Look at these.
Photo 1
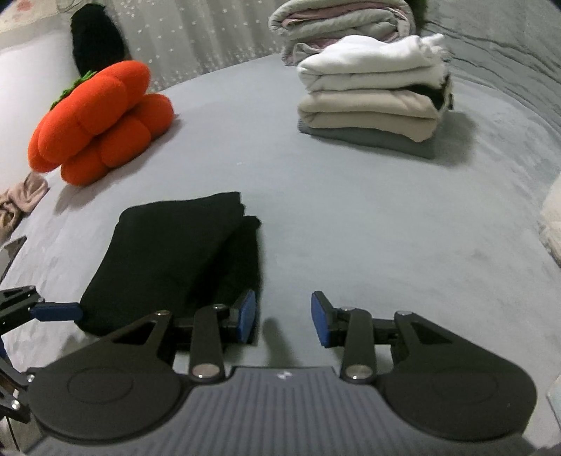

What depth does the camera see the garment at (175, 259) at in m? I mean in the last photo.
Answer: 0.206 metres.
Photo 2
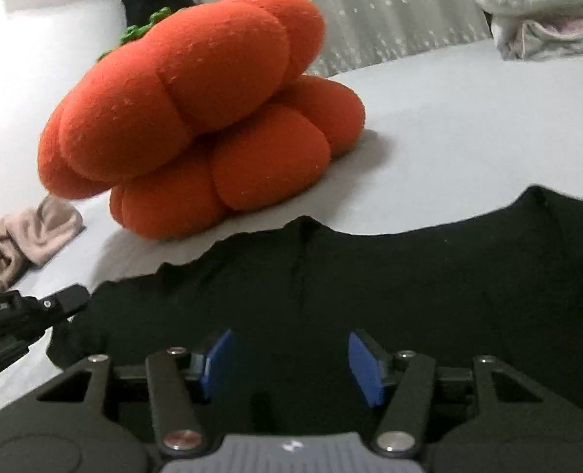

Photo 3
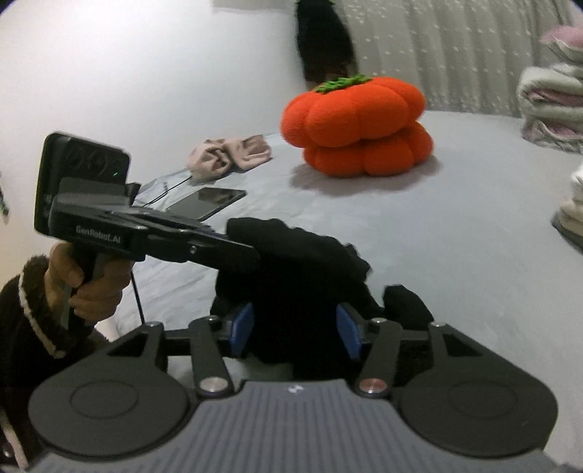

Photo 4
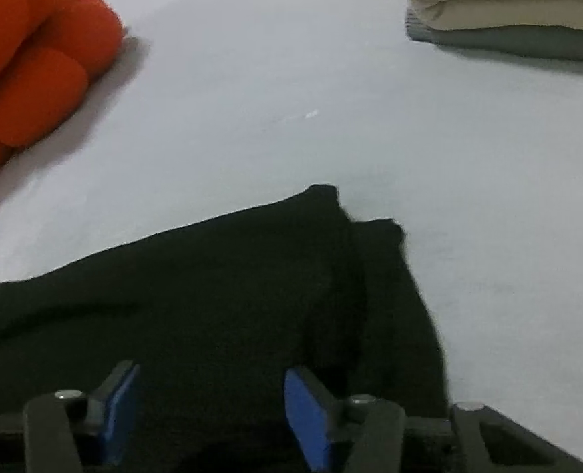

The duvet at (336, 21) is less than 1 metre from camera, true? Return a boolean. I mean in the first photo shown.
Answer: True
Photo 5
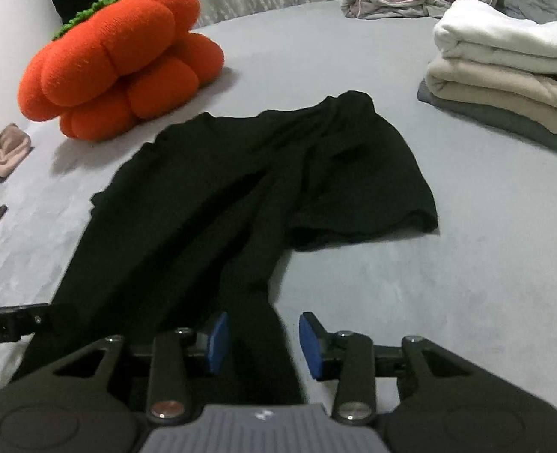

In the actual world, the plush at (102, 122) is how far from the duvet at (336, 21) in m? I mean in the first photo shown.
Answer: 0.784 metres.
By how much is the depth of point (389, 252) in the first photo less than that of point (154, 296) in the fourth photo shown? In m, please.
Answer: 0.031 metres.
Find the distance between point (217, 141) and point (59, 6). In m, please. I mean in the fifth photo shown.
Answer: 2.517 metres.
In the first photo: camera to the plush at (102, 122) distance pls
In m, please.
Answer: 0.415 metres.
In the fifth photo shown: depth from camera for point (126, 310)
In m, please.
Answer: 0.213 metres.
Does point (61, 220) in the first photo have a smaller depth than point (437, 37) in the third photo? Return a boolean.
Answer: True
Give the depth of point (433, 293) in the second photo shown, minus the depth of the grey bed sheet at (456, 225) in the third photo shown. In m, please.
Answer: -0.216 metres.
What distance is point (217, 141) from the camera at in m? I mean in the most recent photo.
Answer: 0.380 metres.
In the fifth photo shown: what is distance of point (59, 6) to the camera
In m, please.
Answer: 1.540 metres.
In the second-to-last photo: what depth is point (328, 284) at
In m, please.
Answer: 0.203 metres.
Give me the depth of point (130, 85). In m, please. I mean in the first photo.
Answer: 0.430 metres.
